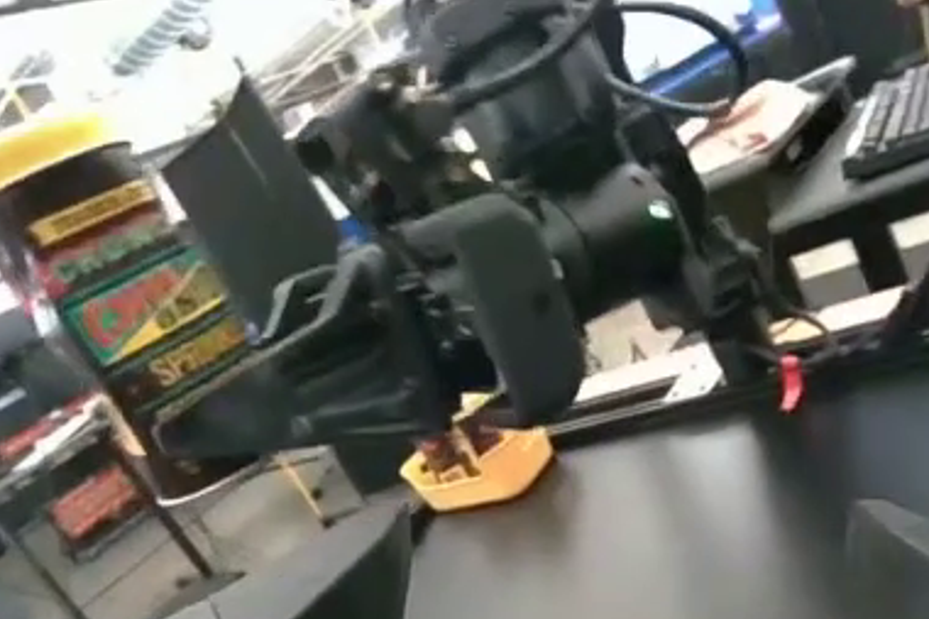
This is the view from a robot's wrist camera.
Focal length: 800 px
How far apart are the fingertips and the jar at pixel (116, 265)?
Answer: The fingertips are 6.8 in from the jar at pixel (116, 265).
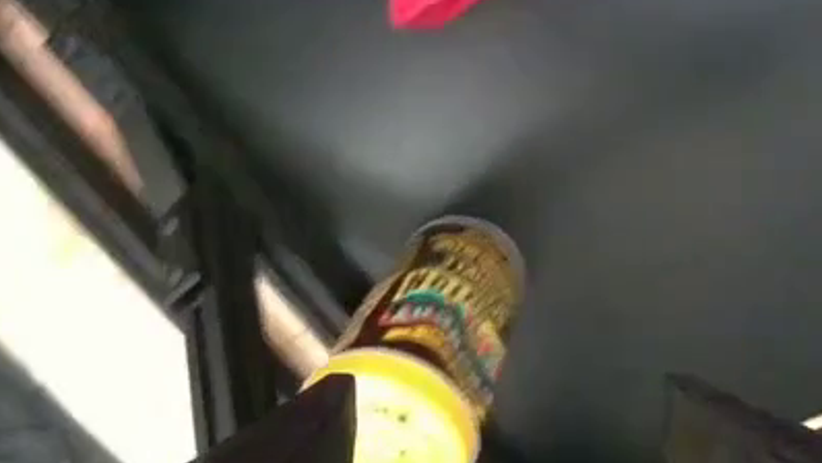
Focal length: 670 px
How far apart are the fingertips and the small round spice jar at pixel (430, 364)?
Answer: The fingertips are 2.5 in from the small round spice jar at pixel (430, 364).
